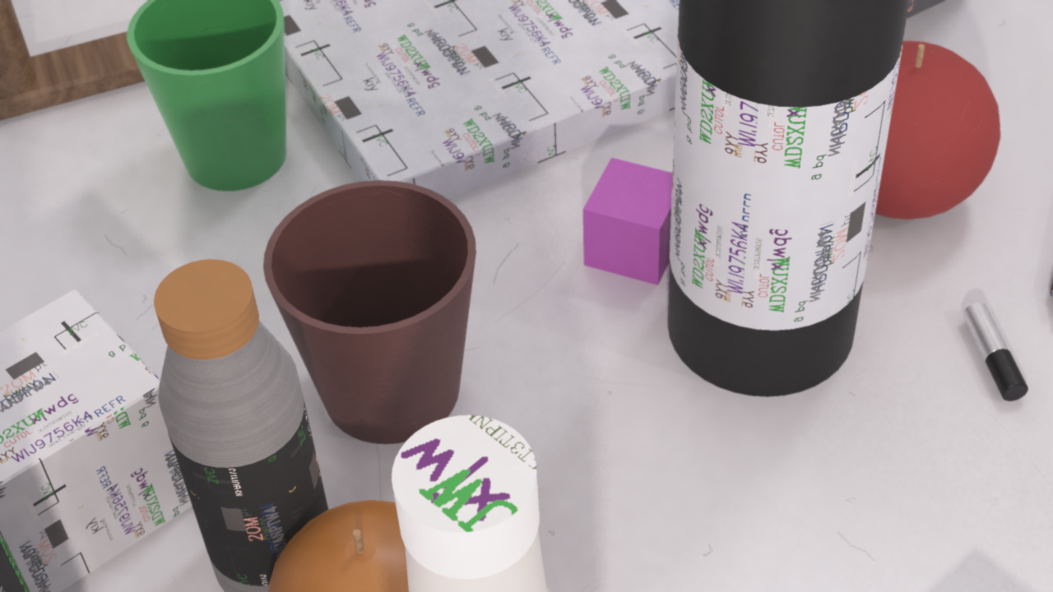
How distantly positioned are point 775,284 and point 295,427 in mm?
184

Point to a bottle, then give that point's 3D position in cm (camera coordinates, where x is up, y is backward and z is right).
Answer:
[235, 422], at (-4.0, -51.0, -9.1)

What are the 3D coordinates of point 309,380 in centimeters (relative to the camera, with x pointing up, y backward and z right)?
(-3.4, -65.7, -8.7)

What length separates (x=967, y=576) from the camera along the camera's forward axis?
583mm

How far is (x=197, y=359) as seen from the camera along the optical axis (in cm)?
49.9

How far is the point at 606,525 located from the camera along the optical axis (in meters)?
0.604

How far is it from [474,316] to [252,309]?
191 millimetres

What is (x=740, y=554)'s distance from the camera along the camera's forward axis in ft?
1.946

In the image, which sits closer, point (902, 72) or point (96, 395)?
point (96, 395)

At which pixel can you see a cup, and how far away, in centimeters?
(221,103), 68.7 centimeters

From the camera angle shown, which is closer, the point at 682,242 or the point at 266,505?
the point at 266,505

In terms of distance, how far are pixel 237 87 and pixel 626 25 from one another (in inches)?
7.59

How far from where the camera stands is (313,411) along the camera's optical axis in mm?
646

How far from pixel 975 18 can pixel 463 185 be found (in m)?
0.272

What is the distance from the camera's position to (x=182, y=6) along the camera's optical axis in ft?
2.354

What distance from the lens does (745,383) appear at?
0.638 metres

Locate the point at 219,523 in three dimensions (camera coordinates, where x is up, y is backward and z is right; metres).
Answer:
(-0.077, -0.549, -0.104)

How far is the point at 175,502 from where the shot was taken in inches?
23.97

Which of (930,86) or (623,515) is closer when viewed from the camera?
(623,515)
